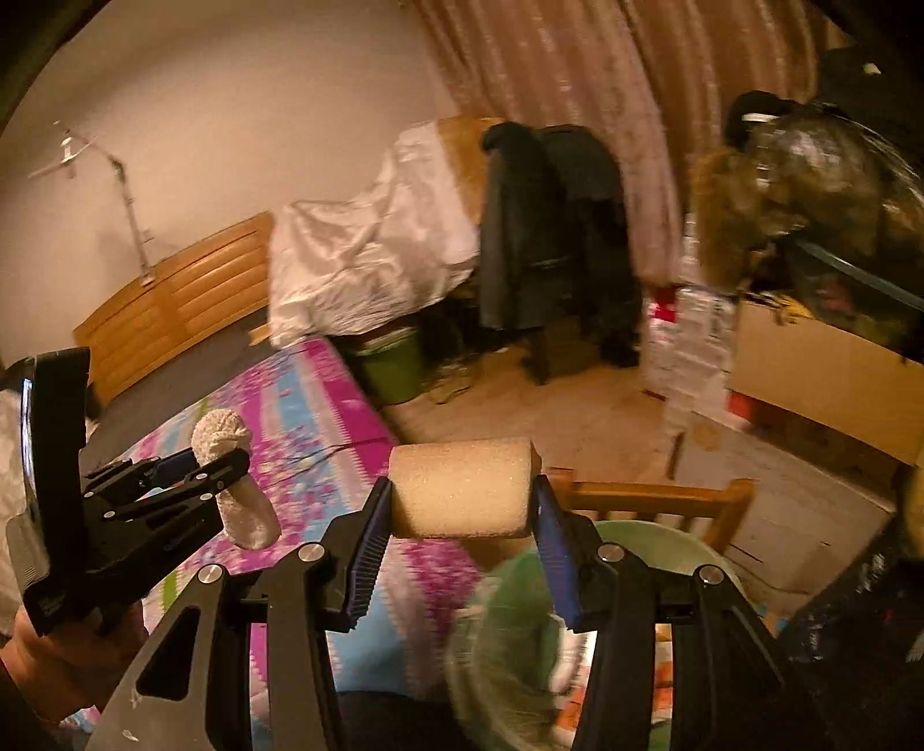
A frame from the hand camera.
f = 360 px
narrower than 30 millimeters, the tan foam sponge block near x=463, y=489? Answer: No
